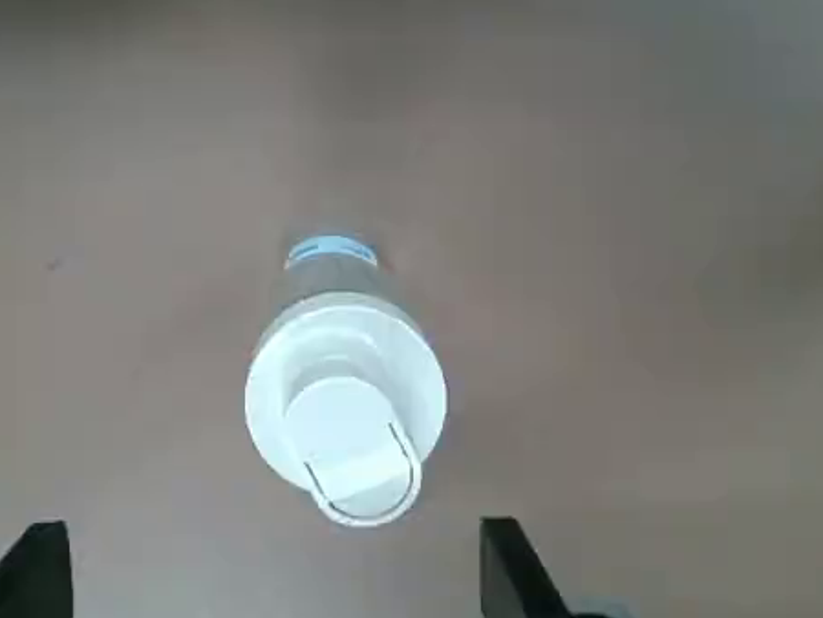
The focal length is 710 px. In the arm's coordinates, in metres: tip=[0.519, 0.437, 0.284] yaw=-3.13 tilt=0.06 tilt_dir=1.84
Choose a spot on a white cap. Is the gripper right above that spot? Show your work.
White cap: at (344, 388)
Where the gripper would land: (288, 441)
Offset right in the picture ≈ 0.014 m
Offset up in the picture ≈ 0.024 m
Picture right, in the arm's axes = (cos(yaw), sin(yaw)) = (cos(-3.13), sin(-3.13)) = (-1.000, -0.012)
Picture up, in the arm's axes = (-sin(yaw), cos(yaw)) = (0.012, -1.000)
Move = offset right × picture right + offset up × picture up = 0.014 × (-1.000, -0.012) + 0.024 × (0.012, -1.000) = (-0.014, -0.024) m
New position = tip + move = (0.519, 0.437) + (-0.014, -0.024) = (0.505, 0.413) m
Length of the move = √((-0.014)² + (-0.024)²) = 0.028 m
Lined up (within 0.02 m)? 0.028 ≥ 0.02, so no
